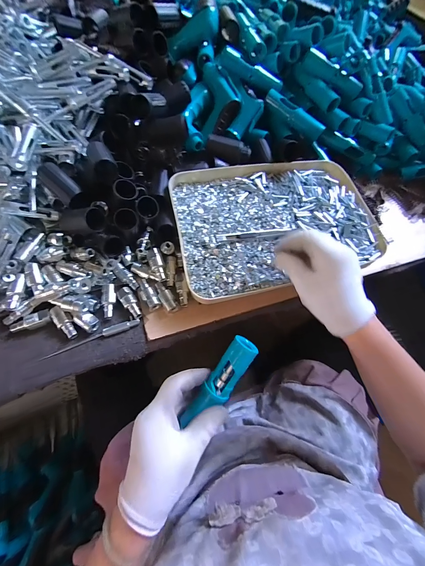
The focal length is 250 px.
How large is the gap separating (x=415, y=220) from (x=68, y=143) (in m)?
0.650

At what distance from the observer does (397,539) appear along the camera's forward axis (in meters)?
0.201

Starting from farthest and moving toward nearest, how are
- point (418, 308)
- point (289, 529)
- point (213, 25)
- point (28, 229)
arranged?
point (418, 308), point (213, 25), point (28, 229), point (289, 529)

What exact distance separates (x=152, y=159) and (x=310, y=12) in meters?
0.493

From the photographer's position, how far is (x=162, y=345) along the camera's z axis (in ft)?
1.215

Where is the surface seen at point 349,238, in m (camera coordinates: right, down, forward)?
(0.221, -0.071, 0.404)

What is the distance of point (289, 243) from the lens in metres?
0.297

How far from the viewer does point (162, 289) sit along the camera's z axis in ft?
1.248

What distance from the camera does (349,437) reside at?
0.439m

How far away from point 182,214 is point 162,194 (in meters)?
0.045

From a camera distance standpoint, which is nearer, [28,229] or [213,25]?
[28,229]

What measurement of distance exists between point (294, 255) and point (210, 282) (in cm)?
11.7

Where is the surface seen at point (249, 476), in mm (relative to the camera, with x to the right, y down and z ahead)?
(45, 238, 307)

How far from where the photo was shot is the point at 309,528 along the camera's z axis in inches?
8.26

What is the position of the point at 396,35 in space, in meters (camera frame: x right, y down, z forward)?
(0.569, -0.765, 0.771)

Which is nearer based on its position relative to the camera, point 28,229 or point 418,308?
point 28,229

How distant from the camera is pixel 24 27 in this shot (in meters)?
0.448

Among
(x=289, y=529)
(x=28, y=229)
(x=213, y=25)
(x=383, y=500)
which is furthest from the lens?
(x=213, y=25)

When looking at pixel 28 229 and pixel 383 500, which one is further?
pixel 28 229

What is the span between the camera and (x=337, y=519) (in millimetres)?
215

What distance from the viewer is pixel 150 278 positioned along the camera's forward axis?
0.391 metres

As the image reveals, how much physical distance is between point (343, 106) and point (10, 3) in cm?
77.4

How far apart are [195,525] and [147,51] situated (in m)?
0.657
